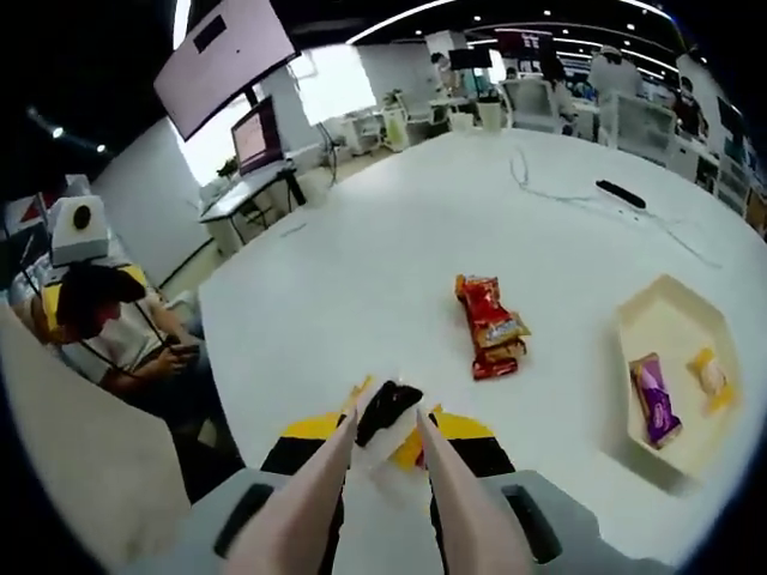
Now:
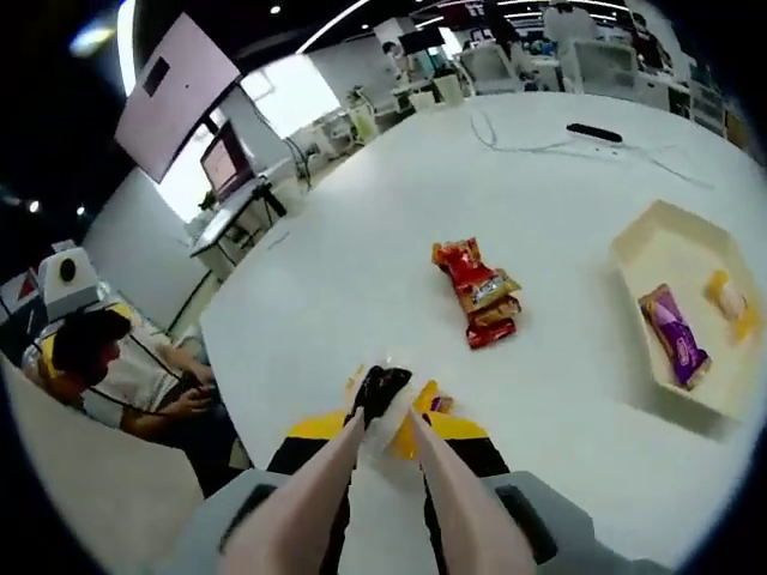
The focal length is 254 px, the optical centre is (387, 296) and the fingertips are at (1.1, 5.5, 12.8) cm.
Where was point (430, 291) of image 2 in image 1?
[444, 319]
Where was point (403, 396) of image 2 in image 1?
[412, 412]
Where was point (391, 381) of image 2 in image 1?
[403, 397]
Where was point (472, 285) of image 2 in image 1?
[489, 323]
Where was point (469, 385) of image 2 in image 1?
[470, 410]
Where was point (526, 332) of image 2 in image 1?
[527, 373]
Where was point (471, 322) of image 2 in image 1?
[479, 355]
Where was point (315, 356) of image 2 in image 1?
[320, 358]
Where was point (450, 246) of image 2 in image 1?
[474, 281]
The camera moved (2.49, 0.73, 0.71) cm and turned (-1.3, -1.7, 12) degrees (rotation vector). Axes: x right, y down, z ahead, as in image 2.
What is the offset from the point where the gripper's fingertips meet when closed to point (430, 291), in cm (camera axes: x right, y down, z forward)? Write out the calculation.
Match in image 1: (444, 319)
Lens distortion: small
With the camera's turn undone = (444, 319) rotated by (1.3, 1.7, -12) degrees = (455, 300)
Parallax in x = 455 - 430 = 25 px
Pixels from centre = 455 - 387 = 68 px
Depth = (focal length * move right - pixels from centre * move ahead) / parallax = (254 * 2.49 - 68 * 0.71) / 25 = (632.46 - 48.28) / 25 = 584.18 / 25 = 23.4 cm
Right of the camera = (x - centre x) * depth / focal length = (430 - 387) * 23.4 / 254 = 4.0 cm
Down from the camera = (y - centre y) * depth / focal length = (291 - 296) * 23.4 / 254 = -0.5 cm
From the fingertips = (right, down, depth) - fingertips = (4.0, -0.5, 23.4) - (1.1, 5.5, 12.8) = (2.9, -6.0, 10.6) cm
Between the fingers? no
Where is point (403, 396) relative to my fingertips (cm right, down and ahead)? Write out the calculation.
Match in image 1: (412, 412)
Lens distortion: too large to triangulate
Depth ~ 14.1 cm
Right of the camera ~ 0.9 cm
Down from the camera ~ 5.9 cm
From the fingertips = (right, down, depth) - fingertips = (0.9, 5.9, 14.1) - (1.1, 5.5, 12.8) = (-0.2, 0.4, 1.3) cm
Between the fingers? maybe
